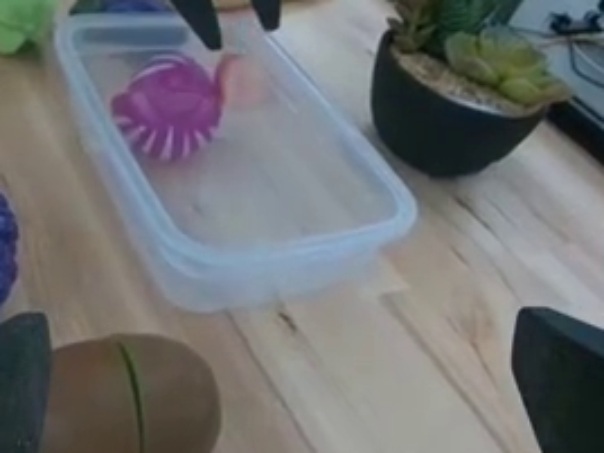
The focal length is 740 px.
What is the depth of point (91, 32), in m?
0.36
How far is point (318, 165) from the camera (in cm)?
36.5
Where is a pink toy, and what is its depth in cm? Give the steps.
Position in the image: (170, 104)
Edge pixels: (136, 75), (204, 144)
Apparent span = sqrt((204 - 136)^2 + (144 - 75)^2) = 97 px
True span: about 4.8 cm
Distance = focal length * true span / apparent span = 740 * 4.8 / 97 = 36.6 cm
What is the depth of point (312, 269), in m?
0.29
